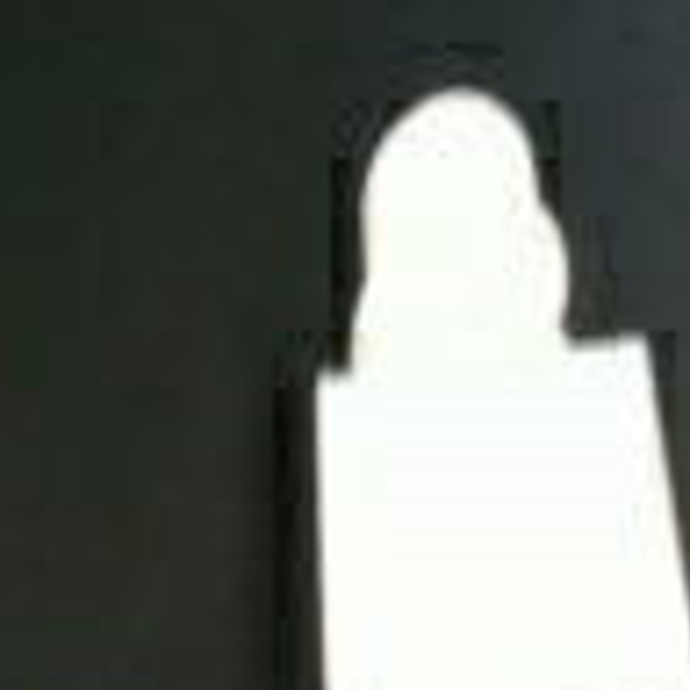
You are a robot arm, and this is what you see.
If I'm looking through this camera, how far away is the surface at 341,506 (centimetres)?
It's about 10.1 centimetres away.
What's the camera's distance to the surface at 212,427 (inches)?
That's 5.6 inches.
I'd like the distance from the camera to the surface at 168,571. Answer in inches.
5.3 inches from the camera.
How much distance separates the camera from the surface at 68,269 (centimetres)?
Its depth is about 15.3 centimetres.
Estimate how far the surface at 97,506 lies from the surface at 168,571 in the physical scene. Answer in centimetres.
1.1 centimetres
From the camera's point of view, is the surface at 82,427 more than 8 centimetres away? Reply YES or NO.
YES
